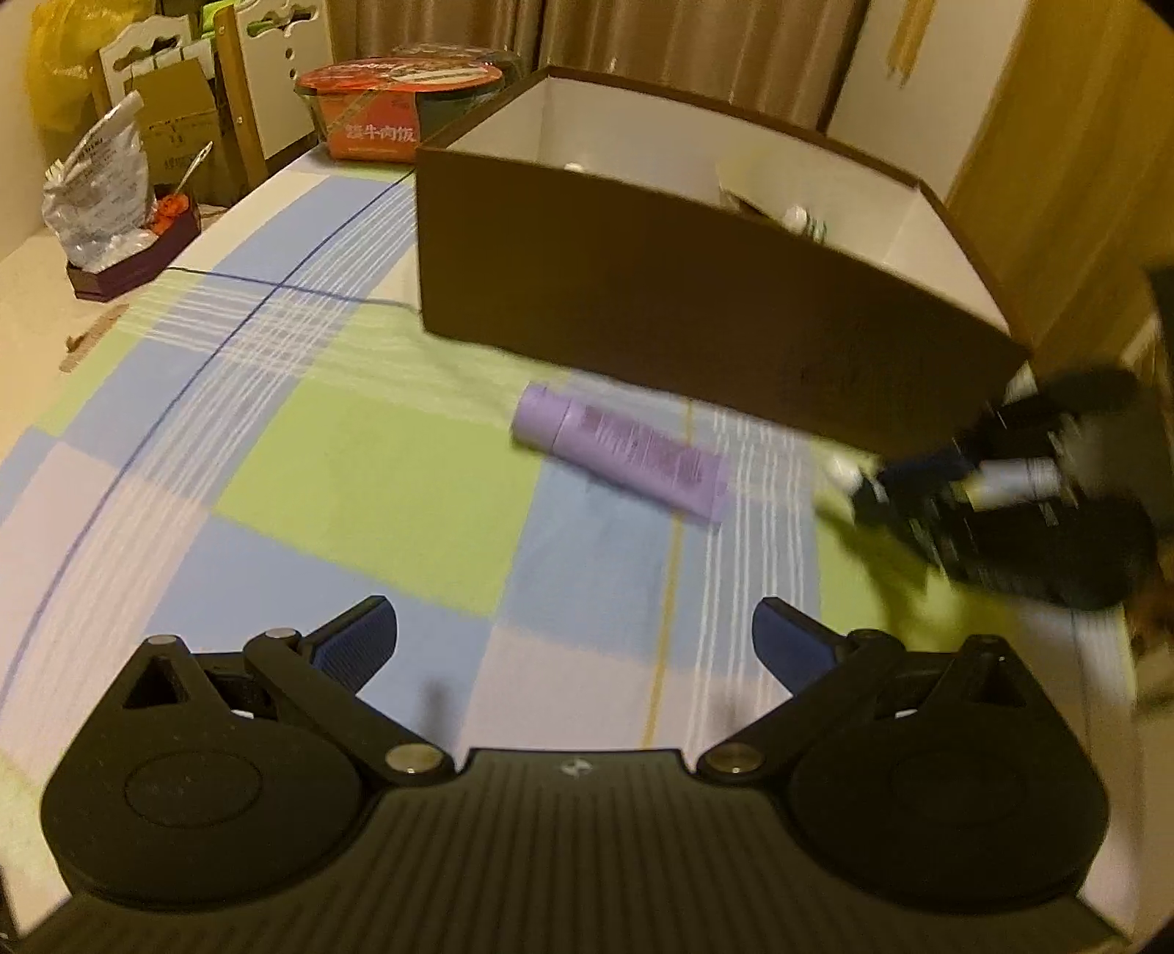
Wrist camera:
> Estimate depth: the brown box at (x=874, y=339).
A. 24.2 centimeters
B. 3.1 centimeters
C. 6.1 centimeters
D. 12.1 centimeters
A
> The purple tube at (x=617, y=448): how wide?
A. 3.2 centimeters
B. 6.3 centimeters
A
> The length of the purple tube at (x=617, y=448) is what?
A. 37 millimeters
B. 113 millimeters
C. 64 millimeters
B
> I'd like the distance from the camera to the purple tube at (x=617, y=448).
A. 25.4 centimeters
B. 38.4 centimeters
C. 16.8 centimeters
A
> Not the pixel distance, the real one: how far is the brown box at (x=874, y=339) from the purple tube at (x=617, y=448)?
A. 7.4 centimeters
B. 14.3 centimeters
B
